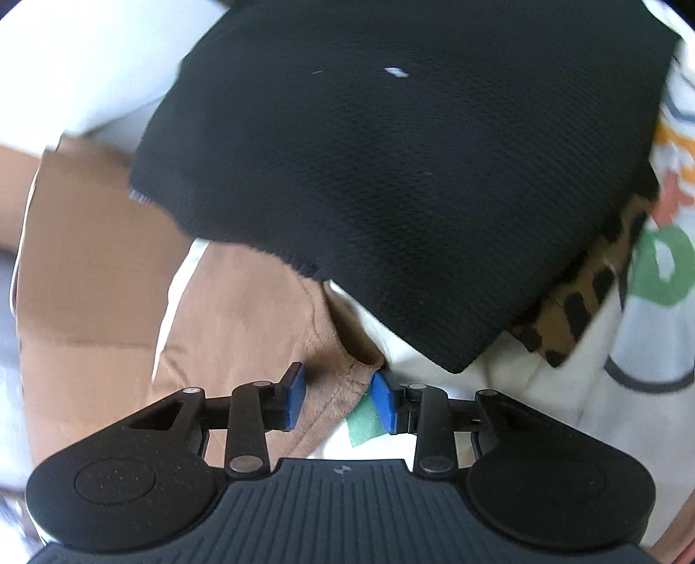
<question>Range to the surface at (486, 209)?</question>
<answer>Roughly 3.7 inches.</answer>
<question>Please tell me the depth of the surface at (131, 199) as seen from the camera.</question>
<answer>Estimated at 11.3 inches.</answer>
<question>How far back from the lens is the surface at (482, 369)?</question>
<answer>Somewhere near 4.6 inches.</answer>
<question>What's the z-distance of the surface at (138, 129) from the camera?</question>
<answer>Roughly 10.7 inches from the viewpoint.</answer>
<question>What is the depth value of the surface at (503, 163)?</question>
<answer>It's roughly 3.5 inches from the lens.</answer>
<question>The surface at (457, 145) — depth?</question>
<answer>It's 3.7 inches away.</answer>
